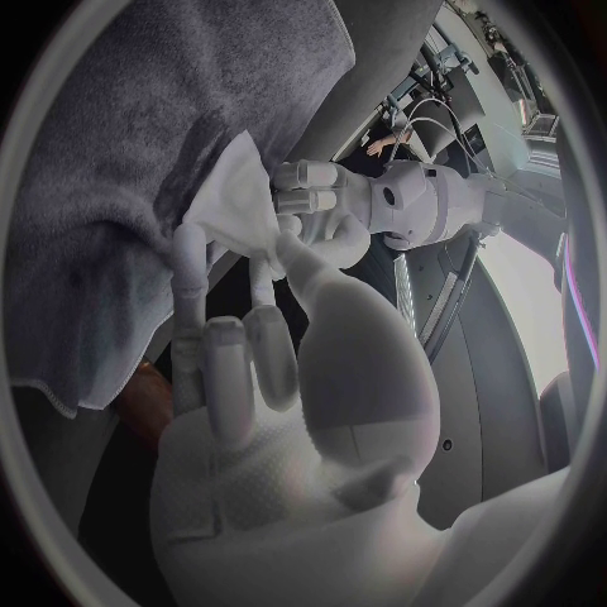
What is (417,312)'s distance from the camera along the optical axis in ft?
5.891

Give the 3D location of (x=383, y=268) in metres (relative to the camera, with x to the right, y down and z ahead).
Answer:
(1.100, -0.361, 2.045)

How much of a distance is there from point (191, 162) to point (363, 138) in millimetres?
2032

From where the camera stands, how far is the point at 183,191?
0.299 feet

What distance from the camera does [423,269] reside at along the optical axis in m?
1.984

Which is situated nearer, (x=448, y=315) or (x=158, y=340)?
(x=158, y=340)

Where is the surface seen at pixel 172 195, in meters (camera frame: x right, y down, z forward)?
(-0.082, -0.056, 0.083)

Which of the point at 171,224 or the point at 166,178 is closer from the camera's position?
the point at 166,178

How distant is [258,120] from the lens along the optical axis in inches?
3.99

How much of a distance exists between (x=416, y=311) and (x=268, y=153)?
224.7cm

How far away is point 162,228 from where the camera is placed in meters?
0.093

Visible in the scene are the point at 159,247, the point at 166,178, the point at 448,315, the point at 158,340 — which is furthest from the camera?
the point at 448,315

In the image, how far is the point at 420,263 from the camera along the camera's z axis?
2.064 metres

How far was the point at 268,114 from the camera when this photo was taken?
10.4cm

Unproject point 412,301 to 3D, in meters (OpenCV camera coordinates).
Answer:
(1.487, -0.017, 1.943)

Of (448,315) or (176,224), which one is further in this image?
(448,315)

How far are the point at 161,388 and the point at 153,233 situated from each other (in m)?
0.195

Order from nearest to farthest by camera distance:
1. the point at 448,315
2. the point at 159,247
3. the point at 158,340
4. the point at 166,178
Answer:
the point at 166,178, the point at 159,247, the point at 158,340, the point at 448,315

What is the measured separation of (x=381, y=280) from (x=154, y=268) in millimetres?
2093

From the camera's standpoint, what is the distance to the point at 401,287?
6.857 feet

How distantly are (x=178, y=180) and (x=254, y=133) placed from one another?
0.233 feet

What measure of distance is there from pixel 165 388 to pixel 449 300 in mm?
964

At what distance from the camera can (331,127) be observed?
25.6cm
